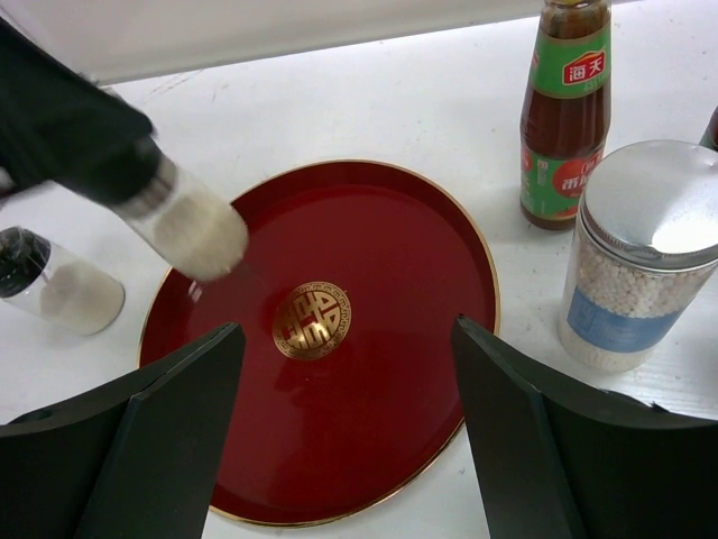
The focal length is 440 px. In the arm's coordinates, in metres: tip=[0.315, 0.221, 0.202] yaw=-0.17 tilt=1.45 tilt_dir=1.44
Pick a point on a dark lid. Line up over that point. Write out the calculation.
Dark lid: pixel (26, 249)
Where the gripper would land: (436, 436)
Error right in the image: about -0.309 m
Error up in the image: about 0.152 m
Image right, in the arm's axes = (cos(yaw), sin(yaw)) = (cos(-0.17), sin(-0.17)) = (0.986, -0.169)
Image up, in the arm's axes = (-sin(yaw), cos(yaw)) = (0.169, 0.986)
Move = error right * image right + error up * image up = -0.309 * (0.986, -0.169) + 0.152 * (0.169, 0.986) = (-0.279, 0.202) m
Goal = tip + move = (0.315, 0.221) + (-0.279, 0.202) = (0.036, 0.423) m
Length of the move = sqrt((-0.279)^2 + 0.202^2) = 0.344 m
Lined up before the move (within 0.02 m)? 0.344 >= 0.02, so no
